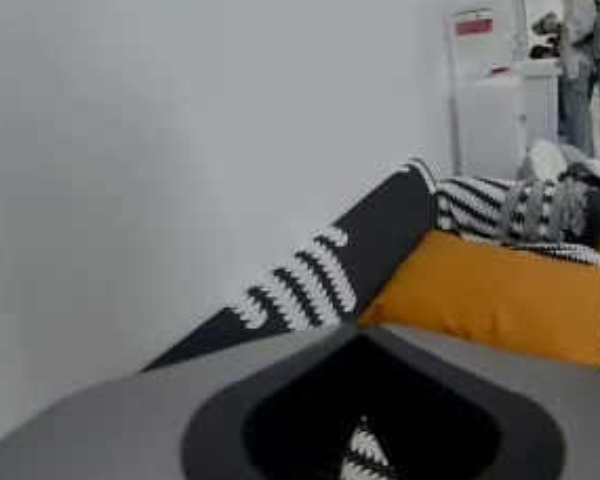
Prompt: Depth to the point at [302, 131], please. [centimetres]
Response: 62.1

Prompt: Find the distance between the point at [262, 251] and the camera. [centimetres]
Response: 60.9

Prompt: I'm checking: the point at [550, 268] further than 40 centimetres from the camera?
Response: yes

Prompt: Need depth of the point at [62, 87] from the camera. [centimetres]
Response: 31.1

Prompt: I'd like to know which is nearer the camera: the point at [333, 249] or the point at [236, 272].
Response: point at [236, 272]

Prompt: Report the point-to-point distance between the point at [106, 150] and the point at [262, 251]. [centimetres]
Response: 32.4

